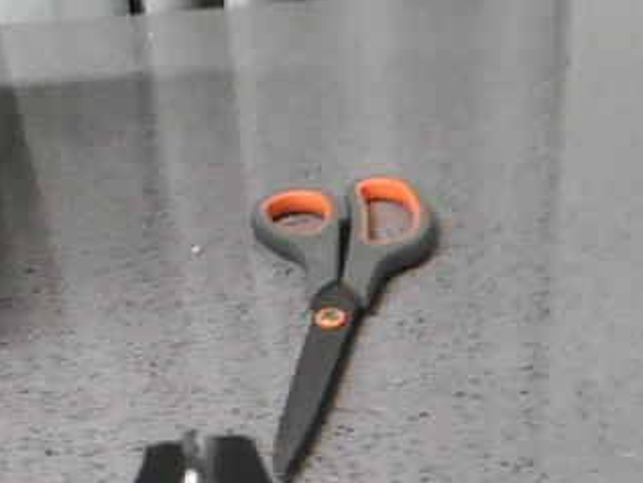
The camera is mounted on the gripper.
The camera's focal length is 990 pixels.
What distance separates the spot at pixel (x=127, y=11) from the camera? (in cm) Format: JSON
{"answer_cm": 78.4}
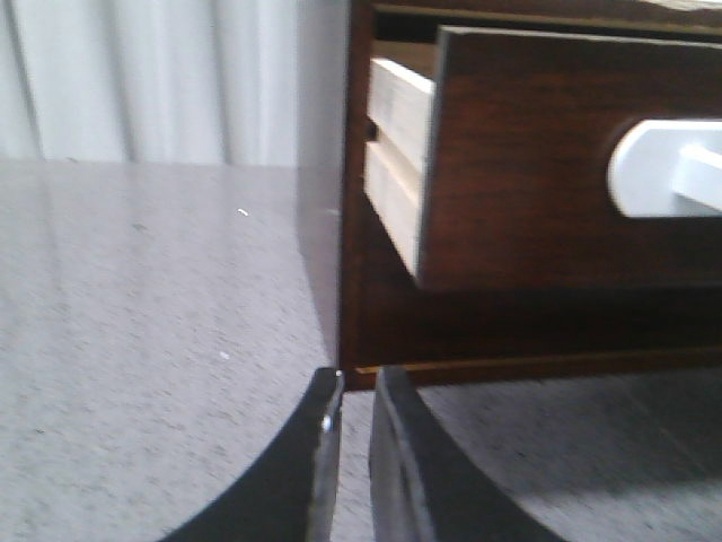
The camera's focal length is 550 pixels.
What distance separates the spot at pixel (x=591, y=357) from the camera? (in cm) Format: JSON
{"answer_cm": 33.5}
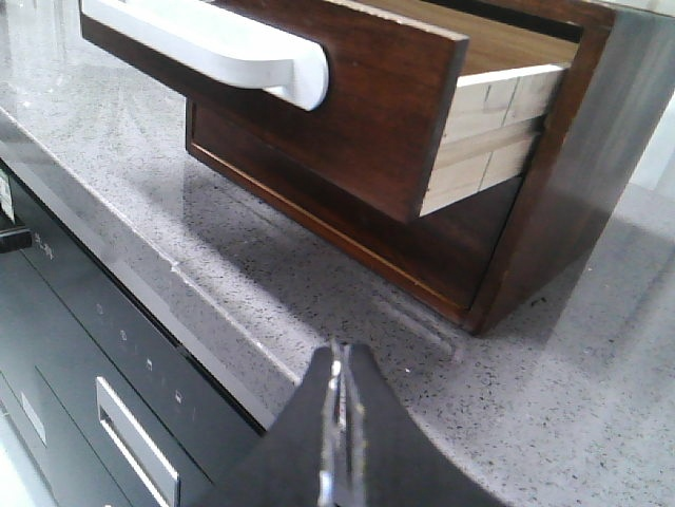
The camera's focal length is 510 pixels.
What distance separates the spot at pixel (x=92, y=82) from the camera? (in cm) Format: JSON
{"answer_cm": 65.4}
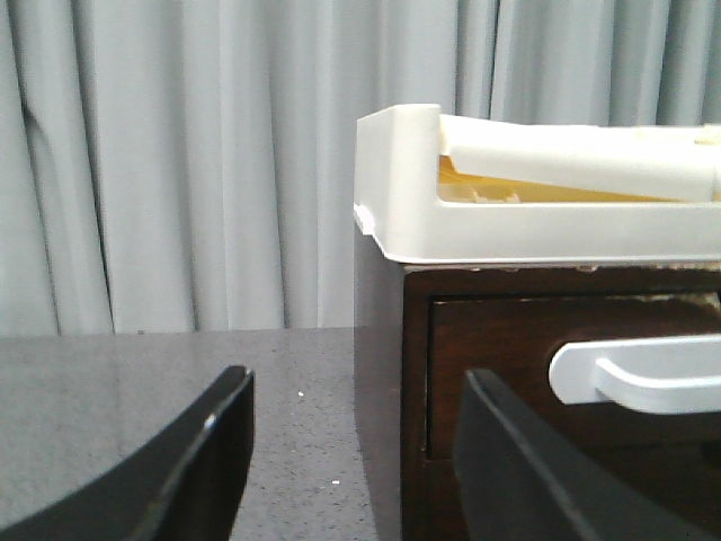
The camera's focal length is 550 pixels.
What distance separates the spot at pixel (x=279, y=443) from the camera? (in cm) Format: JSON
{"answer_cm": 50.2}
